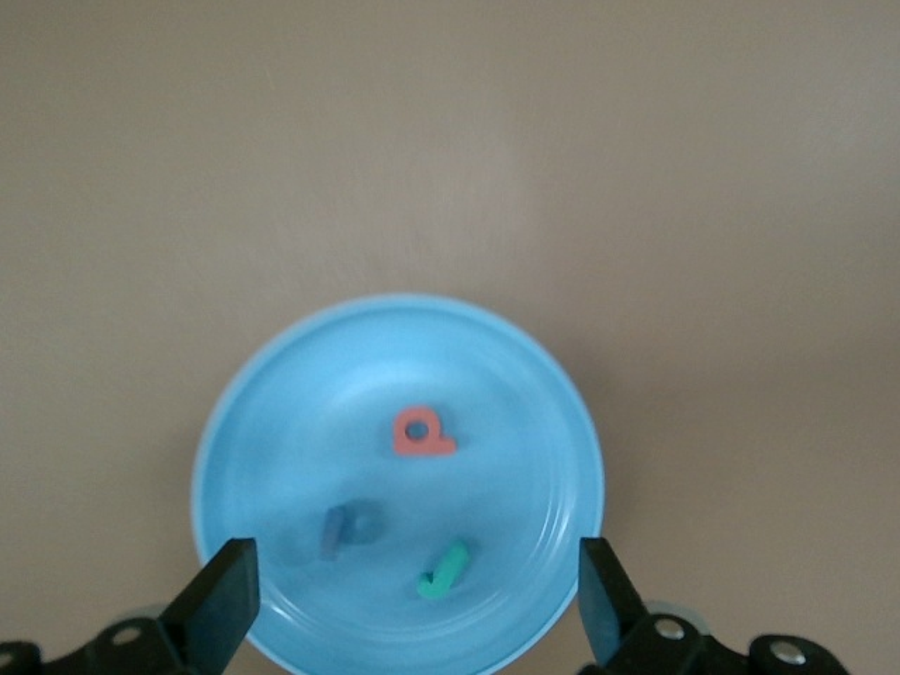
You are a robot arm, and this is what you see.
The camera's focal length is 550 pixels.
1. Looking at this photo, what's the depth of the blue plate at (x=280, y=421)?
27.4 cm
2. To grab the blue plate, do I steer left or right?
left
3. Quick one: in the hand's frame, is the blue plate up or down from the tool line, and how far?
up: 1.3 cm
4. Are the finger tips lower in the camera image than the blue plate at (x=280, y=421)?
yes
